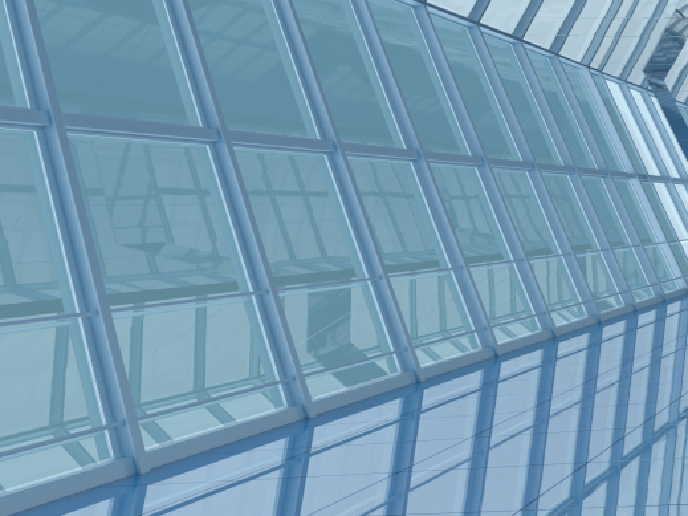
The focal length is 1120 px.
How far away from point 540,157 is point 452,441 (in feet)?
91.8

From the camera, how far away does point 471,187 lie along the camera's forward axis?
33.6 meters

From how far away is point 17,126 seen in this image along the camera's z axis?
7.78 m

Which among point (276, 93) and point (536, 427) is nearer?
point (536, 427)

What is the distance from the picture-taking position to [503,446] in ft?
22.0

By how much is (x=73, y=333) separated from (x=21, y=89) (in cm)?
1040

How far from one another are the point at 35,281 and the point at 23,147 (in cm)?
541

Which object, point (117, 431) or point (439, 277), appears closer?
point (117, 431)

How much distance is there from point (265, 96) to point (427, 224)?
955 cm

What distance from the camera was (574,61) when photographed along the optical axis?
21.5 metres

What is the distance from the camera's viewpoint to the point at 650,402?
7645 mm

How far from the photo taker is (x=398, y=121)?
43.6 ft

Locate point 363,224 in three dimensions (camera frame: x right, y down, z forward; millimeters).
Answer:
(190, -324, 11346)

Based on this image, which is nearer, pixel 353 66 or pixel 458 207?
pixel 458 207

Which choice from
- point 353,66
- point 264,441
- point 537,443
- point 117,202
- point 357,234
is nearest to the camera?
point 537,443

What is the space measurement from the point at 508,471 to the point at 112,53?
4278 centimetres

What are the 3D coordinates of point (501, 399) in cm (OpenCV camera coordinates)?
(116, 98, 885)

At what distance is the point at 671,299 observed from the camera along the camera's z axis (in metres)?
20.2

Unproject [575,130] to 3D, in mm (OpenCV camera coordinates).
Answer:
(7409, -3870, 36300)

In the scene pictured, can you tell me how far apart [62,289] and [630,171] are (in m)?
30.0

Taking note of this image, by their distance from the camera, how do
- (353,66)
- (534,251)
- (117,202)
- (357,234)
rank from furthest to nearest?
(117,202), (353,66), (534,251), (357,234)

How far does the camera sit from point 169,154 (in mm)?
43841

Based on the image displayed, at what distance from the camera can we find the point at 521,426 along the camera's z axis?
7370 mm
